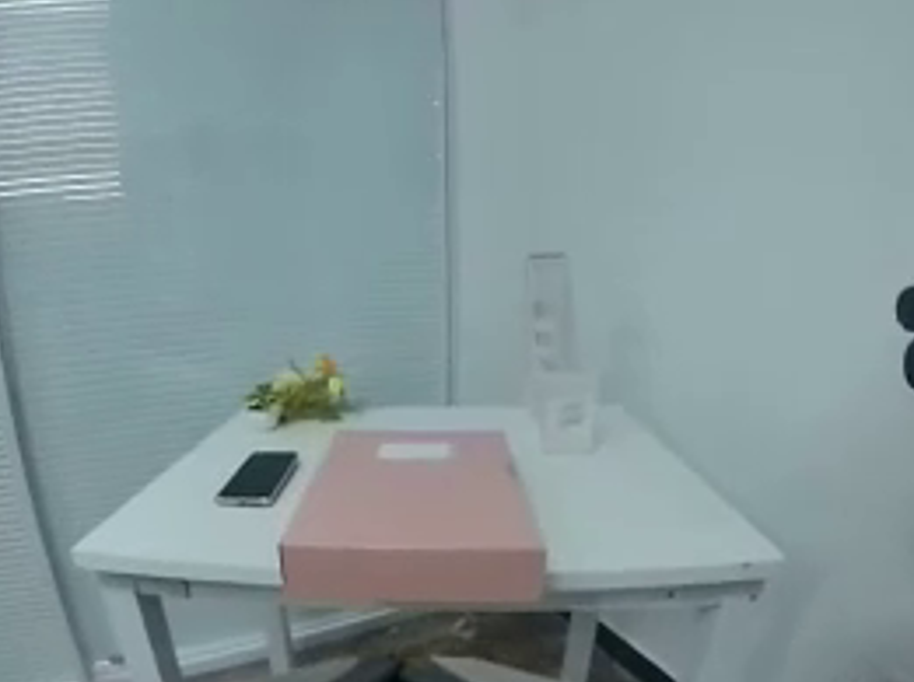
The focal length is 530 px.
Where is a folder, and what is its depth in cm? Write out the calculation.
Pixel: (411, 508)
Edge pixels: (288, 519), (534, 519)
Size in pixels = 534 - 288 = 246 px
Real size ≈ 23.8 cm
Distance from the camera = focal length * real size / size in pixels = 530 * 23.8 / 246 = 51.3 cm
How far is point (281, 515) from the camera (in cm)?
63.6
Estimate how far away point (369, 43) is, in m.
1.15
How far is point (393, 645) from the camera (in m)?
1.43
